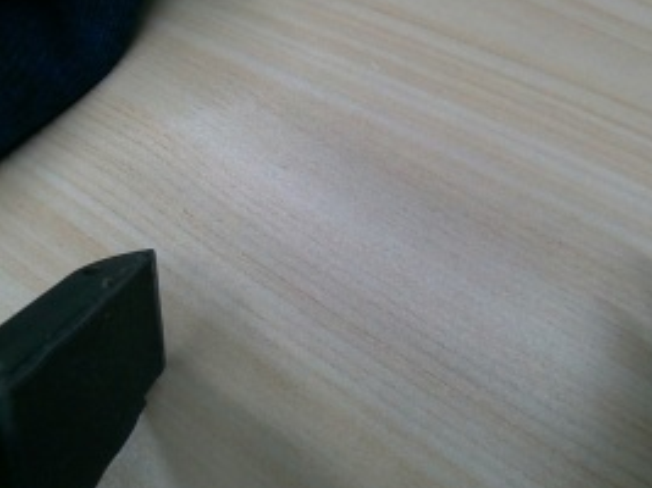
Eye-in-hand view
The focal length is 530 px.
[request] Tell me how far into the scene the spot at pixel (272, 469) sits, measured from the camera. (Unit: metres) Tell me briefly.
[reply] Approximately 0.092 metres.
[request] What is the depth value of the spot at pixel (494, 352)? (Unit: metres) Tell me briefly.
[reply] 0.099 metres or so.
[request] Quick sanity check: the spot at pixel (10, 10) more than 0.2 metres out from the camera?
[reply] No
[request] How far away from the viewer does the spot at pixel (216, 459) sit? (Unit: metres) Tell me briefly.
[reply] I'd estimate 0.094 metres.
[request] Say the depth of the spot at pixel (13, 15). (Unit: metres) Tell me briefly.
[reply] About 0.123 metres from the camera.
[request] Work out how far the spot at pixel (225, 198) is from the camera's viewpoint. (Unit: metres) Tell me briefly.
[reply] Somewhere near 0.117 metres.
